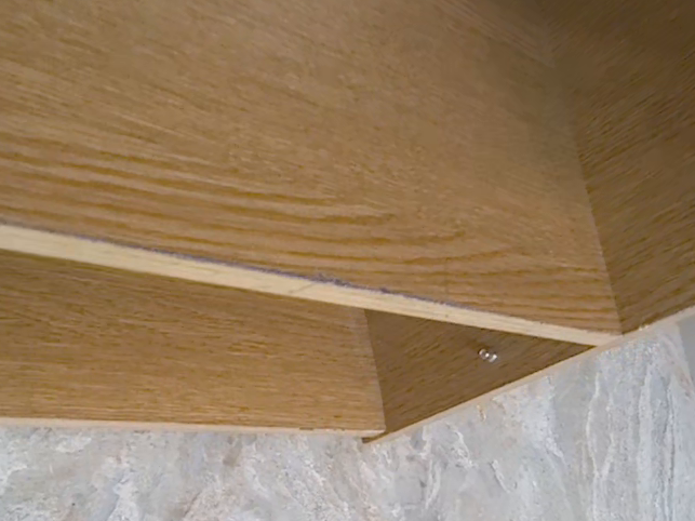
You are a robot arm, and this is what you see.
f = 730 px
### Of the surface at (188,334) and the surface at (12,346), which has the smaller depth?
surface at (12,346)

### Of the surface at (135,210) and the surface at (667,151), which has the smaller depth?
surface at (135,210)

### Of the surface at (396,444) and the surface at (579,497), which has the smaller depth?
surface at (396,444)

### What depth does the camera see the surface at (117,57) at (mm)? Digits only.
203

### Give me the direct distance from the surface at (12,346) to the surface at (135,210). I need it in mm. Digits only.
150

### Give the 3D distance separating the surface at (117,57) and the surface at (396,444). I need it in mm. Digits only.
314

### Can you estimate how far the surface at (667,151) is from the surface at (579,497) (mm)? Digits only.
320

